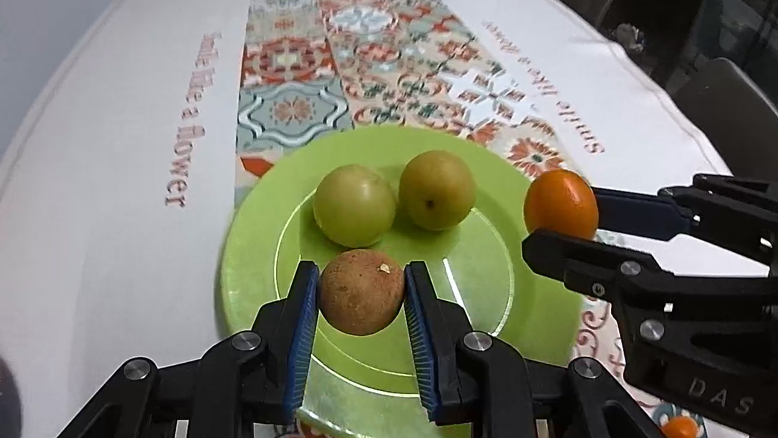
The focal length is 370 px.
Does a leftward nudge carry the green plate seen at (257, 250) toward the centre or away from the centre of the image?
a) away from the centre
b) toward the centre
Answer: a
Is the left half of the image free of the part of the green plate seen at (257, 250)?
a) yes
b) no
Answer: b
